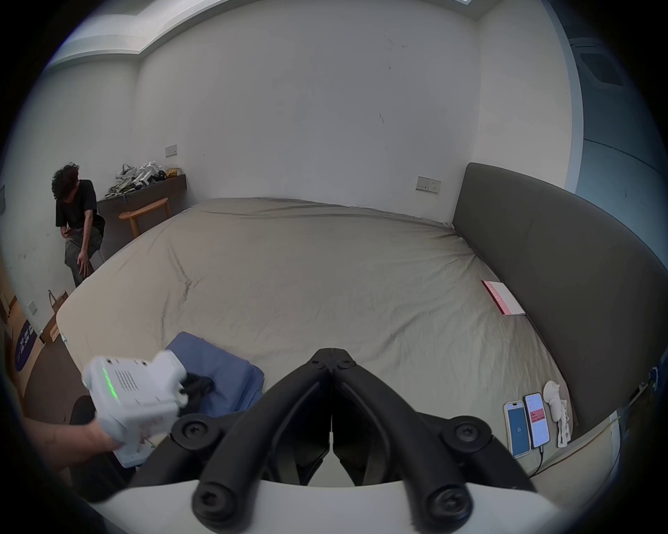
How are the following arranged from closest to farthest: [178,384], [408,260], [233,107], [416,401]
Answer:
[178,384], [416,401], [408,260], [233,107]

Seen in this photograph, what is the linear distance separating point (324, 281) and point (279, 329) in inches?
9.13

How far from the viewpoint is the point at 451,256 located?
878 mm

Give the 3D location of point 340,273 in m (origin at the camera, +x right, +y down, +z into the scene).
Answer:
(0.023, 0.022, 0.681)

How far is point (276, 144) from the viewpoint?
117.8 centimetres

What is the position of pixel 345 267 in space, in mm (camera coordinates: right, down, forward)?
(42, 0, 714)

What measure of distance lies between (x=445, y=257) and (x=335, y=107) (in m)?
1.134

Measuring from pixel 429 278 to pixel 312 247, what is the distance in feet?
1.613

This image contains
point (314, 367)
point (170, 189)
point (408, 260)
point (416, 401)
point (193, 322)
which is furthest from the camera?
point (170, 189)

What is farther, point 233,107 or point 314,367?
point 233,107

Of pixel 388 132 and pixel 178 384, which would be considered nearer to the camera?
pixel 178 384

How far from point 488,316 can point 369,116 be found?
1.284 meters

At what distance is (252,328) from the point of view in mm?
452

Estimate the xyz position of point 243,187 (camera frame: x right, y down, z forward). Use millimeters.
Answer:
(-713, -631, 1373)

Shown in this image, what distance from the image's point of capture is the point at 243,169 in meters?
1.292

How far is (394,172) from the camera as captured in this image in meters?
1.208

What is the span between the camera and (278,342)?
431 mm

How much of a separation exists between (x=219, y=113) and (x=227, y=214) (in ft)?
2.876

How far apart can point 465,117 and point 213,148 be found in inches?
74.80

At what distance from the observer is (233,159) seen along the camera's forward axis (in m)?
1.250

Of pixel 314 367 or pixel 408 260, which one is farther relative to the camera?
pixel 408 260

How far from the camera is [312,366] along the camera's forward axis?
8.7cm

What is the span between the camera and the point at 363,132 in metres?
1.087
